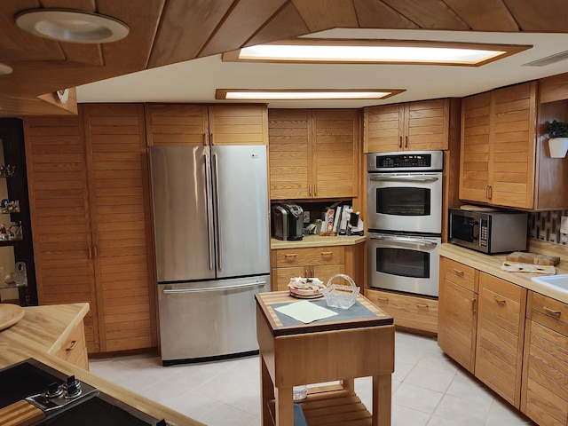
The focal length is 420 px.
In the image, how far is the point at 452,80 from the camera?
2832 mm

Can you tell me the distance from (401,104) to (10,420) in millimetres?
3605

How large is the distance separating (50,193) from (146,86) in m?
1.39

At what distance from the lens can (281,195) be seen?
13.9 feet

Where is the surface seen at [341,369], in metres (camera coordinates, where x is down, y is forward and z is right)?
(0.74, 2.01, 0.27)

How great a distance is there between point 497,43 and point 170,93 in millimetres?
2136

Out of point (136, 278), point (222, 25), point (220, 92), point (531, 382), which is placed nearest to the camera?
point (222, 25)

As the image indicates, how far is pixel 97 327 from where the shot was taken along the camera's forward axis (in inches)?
143

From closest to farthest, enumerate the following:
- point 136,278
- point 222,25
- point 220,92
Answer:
point 222,25
point 220,92
point 136,278

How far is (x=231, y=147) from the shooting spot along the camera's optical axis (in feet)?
11.4

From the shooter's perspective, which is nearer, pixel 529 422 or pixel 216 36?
pixel 216 36

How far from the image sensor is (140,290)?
12.0ft

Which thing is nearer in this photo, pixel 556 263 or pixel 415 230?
pixel 556 263

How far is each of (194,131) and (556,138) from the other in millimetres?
2658

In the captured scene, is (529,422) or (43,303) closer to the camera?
(529,422)

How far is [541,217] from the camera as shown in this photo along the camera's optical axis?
3266mm

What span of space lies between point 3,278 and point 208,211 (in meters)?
1.89

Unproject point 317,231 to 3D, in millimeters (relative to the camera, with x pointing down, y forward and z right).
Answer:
(189, 4406, 346)

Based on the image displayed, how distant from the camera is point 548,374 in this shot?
2.45 m

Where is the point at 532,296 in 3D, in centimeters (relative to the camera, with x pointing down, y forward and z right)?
(50, 255, 150)

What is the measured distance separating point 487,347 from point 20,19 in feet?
10.5

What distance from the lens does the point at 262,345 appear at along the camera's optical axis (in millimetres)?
2326

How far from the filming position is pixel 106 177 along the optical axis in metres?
3.51
